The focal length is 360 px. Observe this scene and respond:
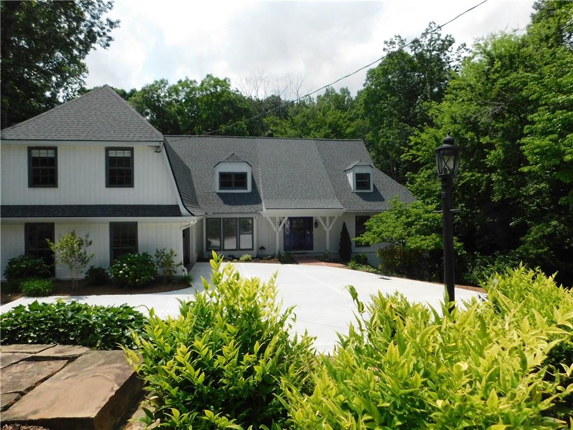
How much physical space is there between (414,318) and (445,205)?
10.9ft

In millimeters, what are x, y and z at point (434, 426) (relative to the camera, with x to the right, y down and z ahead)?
(721, 1029, 1752)

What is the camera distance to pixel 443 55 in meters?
32.1

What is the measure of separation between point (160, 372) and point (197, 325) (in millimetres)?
576

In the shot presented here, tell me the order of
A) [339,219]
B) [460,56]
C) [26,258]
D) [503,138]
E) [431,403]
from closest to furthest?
1. [431,403]
2. [26,258]
3. [503,138]
4. [339,219]
5. [460,56]

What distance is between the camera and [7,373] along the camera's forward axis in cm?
411

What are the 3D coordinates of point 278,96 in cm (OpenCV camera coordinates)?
(-97, -1422, 4322)

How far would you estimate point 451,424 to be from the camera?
1763 millimetres

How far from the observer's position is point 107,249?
13.1 meters

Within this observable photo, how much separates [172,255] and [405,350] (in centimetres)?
1184

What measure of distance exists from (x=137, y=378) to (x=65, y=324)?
2.07 meters

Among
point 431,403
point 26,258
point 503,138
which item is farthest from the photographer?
point 503,138

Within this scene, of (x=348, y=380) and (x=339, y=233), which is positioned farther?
(x=339, y=233)

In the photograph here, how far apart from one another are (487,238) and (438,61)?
21443mm

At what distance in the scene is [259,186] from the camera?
2055 centimetres

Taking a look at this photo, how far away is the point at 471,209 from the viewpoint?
1791cm

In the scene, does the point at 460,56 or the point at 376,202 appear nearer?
the point at 376,202

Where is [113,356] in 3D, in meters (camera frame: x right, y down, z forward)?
(-2.10, 1.73, 4.38)

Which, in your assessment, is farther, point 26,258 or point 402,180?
point 402,180

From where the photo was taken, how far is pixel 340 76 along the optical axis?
11555 millimetres

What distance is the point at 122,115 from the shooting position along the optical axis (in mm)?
13930

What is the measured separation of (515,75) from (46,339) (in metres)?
17.3

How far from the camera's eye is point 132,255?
1243cm
